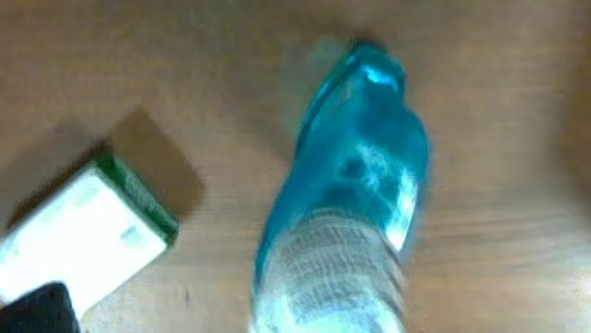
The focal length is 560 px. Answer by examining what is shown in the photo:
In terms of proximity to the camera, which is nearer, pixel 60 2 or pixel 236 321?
pixel 60 2

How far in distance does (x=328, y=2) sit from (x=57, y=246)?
177mm

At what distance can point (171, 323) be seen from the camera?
328 mm

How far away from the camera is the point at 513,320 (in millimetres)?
303

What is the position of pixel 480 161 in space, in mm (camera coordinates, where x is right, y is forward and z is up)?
(94, 274, 3)

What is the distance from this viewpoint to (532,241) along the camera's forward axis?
0.286 metres

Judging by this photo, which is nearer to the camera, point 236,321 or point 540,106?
point 540,106

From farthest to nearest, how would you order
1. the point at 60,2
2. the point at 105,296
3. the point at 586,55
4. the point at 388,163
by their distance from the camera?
the point at 105,296, the point at 60,2, the point at 586,55, the point at 388,163

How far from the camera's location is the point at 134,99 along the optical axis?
28.5 centimetres

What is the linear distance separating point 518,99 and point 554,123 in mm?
22

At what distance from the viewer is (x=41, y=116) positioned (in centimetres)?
29.4

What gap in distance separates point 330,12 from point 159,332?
203 mm

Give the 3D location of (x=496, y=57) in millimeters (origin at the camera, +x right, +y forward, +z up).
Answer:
(96, 255, 52)

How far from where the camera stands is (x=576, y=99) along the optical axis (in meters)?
0.257

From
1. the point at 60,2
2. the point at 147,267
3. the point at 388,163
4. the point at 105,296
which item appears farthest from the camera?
the point at 147,267

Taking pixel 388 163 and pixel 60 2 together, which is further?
pixel 60 2

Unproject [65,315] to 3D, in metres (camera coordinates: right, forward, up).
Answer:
(-0.038, 0.100, -0.025)

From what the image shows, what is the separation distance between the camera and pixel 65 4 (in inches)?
10.71

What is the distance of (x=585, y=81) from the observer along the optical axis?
254mm

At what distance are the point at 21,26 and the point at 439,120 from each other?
8.29 inches

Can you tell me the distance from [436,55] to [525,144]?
0.064 meters

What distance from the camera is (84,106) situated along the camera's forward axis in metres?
0.289

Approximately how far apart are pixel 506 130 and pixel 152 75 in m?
0.177
